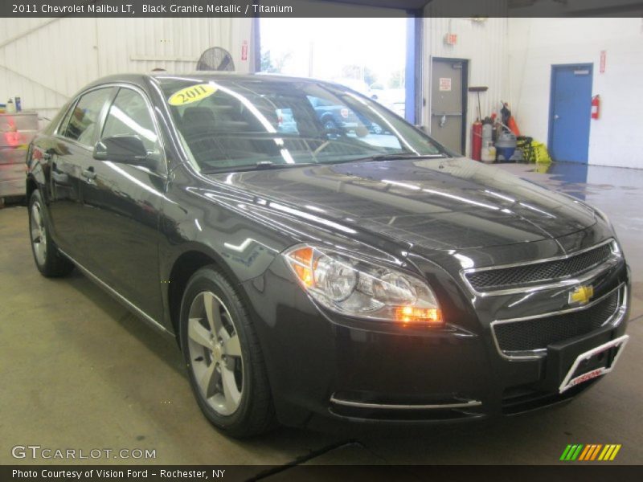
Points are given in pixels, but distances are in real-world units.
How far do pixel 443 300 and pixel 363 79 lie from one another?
11.5 metres

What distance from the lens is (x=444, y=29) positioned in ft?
41.3

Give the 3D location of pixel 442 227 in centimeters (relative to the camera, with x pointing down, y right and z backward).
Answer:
(-4, 40, -198)

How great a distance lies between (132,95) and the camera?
3.02 m

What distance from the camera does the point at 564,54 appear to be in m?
12.6

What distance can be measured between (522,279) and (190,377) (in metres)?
1.37

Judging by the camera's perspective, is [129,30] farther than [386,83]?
No

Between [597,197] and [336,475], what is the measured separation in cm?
715

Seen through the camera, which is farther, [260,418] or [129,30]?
[129,30]

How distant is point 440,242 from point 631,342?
1.95 metres

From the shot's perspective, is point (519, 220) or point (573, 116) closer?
point (519, 220)

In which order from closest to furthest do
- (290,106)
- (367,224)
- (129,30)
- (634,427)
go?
(367,224)
(634,427)
(290,106)
(129,30)

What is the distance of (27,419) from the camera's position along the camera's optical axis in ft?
7.98

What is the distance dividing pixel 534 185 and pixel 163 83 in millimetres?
1812

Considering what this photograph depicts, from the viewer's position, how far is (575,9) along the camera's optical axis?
12250 millimetres

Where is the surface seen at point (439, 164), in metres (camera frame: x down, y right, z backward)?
(-0.37, 0.56, -2.88)

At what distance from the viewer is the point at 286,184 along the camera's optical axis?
236cm

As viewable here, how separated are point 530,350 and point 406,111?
11400 mm

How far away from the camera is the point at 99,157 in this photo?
265 centimetres

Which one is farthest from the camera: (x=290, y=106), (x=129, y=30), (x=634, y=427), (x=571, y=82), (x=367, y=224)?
(x=571, y=82)

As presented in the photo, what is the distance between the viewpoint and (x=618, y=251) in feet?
7.55

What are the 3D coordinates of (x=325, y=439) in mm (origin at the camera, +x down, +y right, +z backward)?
(746, 14, -2268)

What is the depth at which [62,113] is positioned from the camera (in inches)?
157
